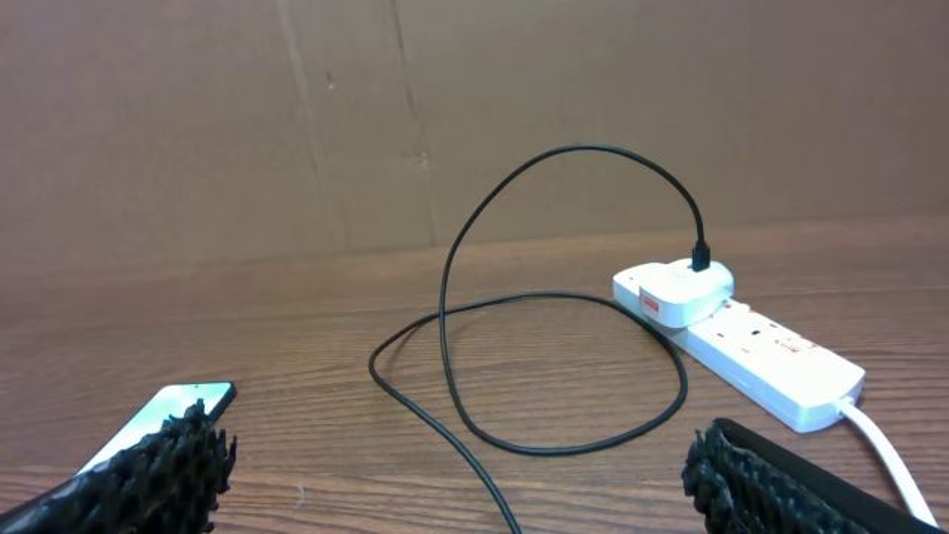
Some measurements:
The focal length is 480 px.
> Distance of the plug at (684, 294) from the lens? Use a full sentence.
From the look of it, the plug at (684, 294) is 0.369 m from the camera.
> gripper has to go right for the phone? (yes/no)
no
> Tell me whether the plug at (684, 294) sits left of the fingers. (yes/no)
no
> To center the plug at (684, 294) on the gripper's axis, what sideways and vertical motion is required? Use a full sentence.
To center the plug at (684, 294) on the tool axis, the gripper moves 0.163 m right and 0.103 m down.
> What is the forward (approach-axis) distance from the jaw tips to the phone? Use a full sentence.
The along-axis distance from the fingertips to the phone works out to 0.260 m.
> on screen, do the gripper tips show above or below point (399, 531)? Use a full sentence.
In the photo, the gripper tips are above point (399, 531).
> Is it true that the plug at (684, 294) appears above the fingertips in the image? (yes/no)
Yes.
